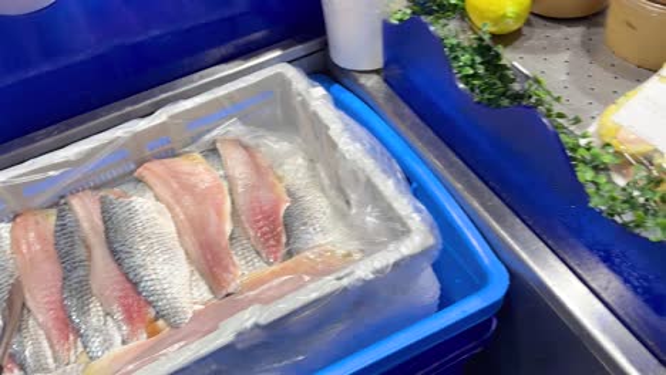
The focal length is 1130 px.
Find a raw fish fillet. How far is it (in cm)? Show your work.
Pixel: (81, 289)
Edges: (59, 205), (101, 355)
Size in the image = sqrt((101 - 59)**2 + (355 - 205)**2) = 156 px
True size ~ 17.8 cm
Depth = focal length * true size / size in the image = 1130 * 17.8 / 156 = 128.9 cm
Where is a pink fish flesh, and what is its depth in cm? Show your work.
Pixel: (43, 279)
Edges: (26, 212), (64, 364)
Size in the image = sqrt((64 - 26)**2 + (364 - 212)**2) = 157 px
True size ~ 18.2 cm
Depth = focal length * true size / size in the image = 1130 * 18.2 / 157 = 131.0 cm
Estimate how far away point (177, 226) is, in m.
1.342
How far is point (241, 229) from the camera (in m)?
1.355
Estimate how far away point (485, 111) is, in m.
1.264
